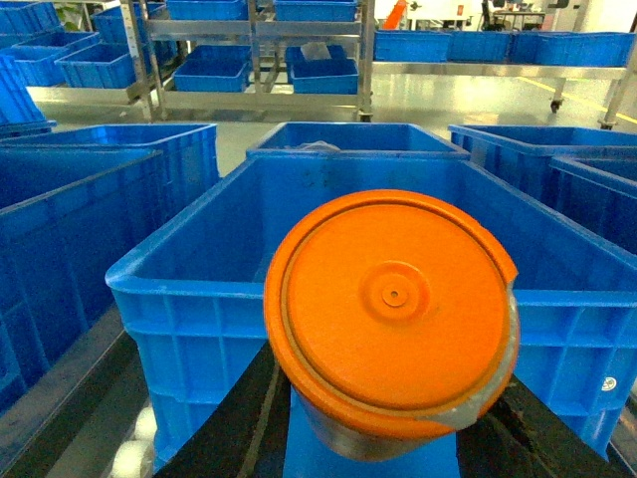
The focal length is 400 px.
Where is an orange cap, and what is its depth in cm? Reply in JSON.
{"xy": [392, 304], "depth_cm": 6.4}
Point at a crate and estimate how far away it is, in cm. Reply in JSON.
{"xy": [348, 175], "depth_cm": 60.4}
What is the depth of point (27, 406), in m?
0.32
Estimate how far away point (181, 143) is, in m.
0.80
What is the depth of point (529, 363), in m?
0.23
